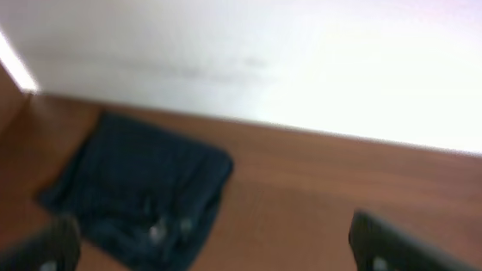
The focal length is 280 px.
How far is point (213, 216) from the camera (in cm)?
50.3
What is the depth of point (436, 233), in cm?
50.5
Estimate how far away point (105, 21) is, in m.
0.485
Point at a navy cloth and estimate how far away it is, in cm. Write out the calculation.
Position in the image: (139, 186)
Endpoints: (83, 144), (208, 232)
Size in the image = √((208 − 83)² + (232 − 144)²) = 153 px
Physical size ≈ 29.3 cm
Depth = focal length × physical size ÷ size in the image = 280 × 29.3 ÷ 153 = 53.6 cm
